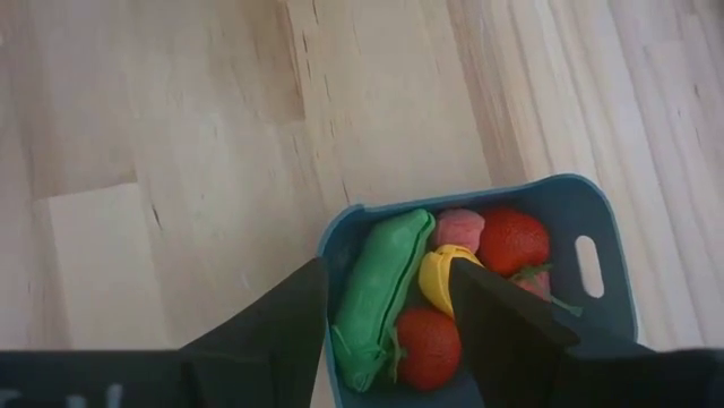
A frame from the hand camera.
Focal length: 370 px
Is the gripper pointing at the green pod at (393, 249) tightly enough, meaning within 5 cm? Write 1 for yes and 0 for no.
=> 1
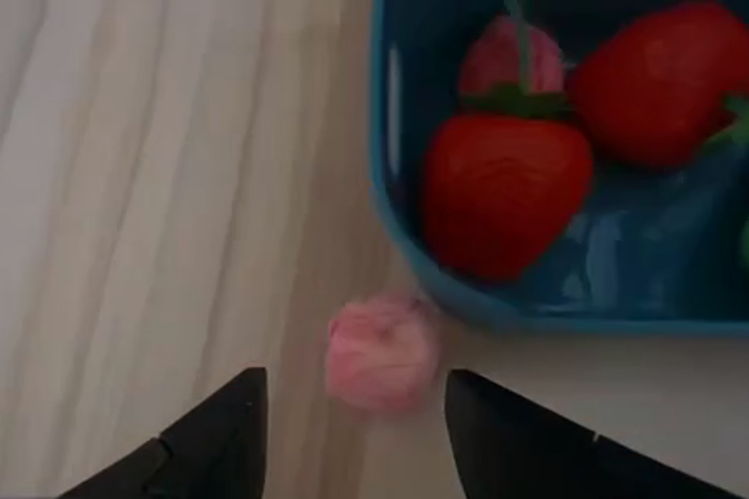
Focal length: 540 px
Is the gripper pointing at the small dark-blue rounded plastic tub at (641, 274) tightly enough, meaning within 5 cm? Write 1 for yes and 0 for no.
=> 0
